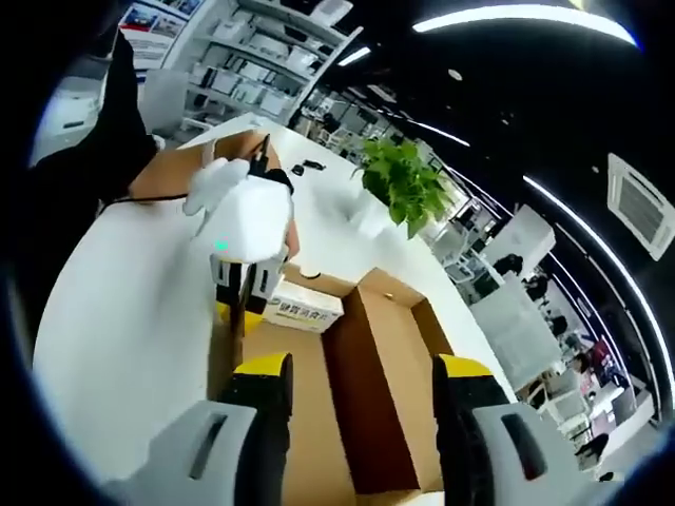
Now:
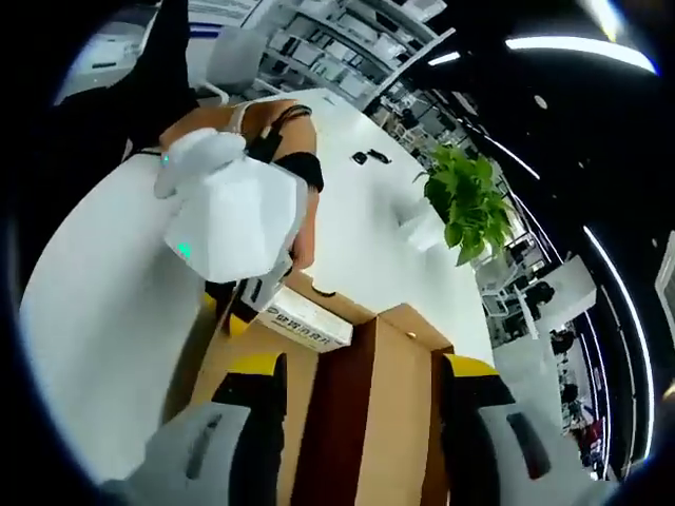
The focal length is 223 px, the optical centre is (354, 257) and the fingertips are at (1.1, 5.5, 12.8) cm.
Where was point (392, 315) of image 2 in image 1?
[369, 281]
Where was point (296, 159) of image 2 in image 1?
[276, 173]
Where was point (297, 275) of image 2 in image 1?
[289, 265]
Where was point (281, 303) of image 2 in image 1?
[280, 292]
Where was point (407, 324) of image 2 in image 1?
[383, 286]
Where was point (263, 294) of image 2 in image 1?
[270, 282]
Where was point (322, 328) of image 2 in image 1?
[318, 305]
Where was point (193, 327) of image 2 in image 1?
[212, 335]
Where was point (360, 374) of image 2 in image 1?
[361, 335]
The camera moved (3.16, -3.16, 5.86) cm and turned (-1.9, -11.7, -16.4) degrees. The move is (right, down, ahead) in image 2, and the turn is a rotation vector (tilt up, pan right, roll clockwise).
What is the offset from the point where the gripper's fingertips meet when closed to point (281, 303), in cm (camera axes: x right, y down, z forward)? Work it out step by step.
Match in image 1: (280, 292)
Lens distortion: small
Without the rotation = (280, 292) rotated by (1.9, 11.7, 16.4) degrees = (322, 268)
Shift in x = 322 - 281 = 41 px
Pixels from centre = 322 - 354 = -32 px
Depth = (focal length · move right - pixels from centre · move ahead) / shift = (223 · 3.16 - (-32) · 5.86) / 41 = (704.68 - (-187.52)) / 41 = 892.2 / 41 = 21.8 cm
Right of the camera ≈ -7.6 cm
Down from the camera ≈ 4.7 cm
From the fingertips = (right, down, depth) - fingertips = (-7.6, 4.7, 21.8) - (1.1, 5.5, 12.8) = (-8.7, -0.8, 9.0) cm
Between the fingers? no
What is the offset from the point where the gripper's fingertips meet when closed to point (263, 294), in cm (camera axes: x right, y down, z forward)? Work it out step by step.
Match in image 1: (270, 282)
Lens distortion: small
Without the rotation = (270, 282) rotated by (1.9, 11.7, 16.4) degrees = (316, 256)
Shift in x = 316 - 263 = 53 px
Pixels from centre = 316 - 354 = -38 px
Depth = (focal length · move right - pixels from centre · move ahead) / shift = (223 · 3.16 - (-38) · 5.86) / 53 = (704.68 - (-222.68)) / 53 = 927.36 / 53 = 17.5 cm
Right of the camera ≈ -7.7 cm
Down from the camera ≈ 3.1 cm
From the fingertips = (right, down, depth) - fingertips = (-7.7, 3.1, 17.5) - (1.1, 5.5, 12.8) = (-8.8, -2.4, 4.7) cm
Between the fingers? no
